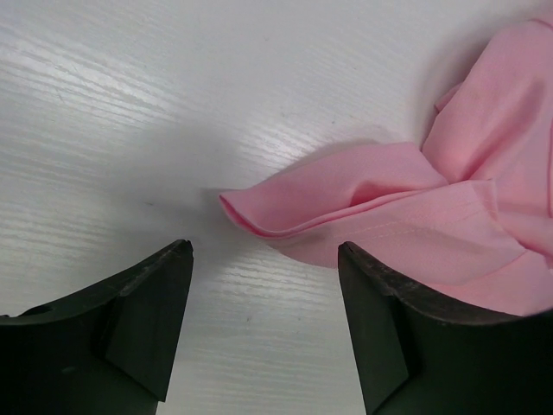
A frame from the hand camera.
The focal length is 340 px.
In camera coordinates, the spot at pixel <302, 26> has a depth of 16 centimeters.
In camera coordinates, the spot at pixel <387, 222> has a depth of 16 centimeters.
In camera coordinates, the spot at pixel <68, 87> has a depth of 14 centimeters.
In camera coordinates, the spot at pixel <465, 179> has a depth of 19 centimeters.
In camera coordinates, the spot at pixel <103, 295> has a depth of 9 centimeters.
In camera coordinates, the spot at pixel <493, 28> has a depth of 20 centimeters.
